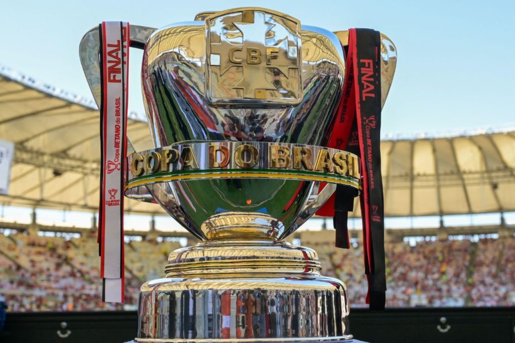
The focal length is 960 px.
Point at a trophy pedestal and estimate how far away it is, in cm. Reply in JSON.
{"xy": [243, 295], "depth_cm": 176.9}
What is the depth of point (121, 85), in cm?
197.6
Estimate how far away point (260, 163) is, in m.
1.789
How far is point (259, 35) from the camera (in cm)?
182.6
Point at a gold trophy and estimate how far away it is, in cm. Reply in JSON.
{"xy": [240, 172], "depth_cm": 178.7}
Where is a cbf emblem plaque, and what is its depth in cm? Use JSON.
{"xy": [253, 58], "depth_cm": 182.0}
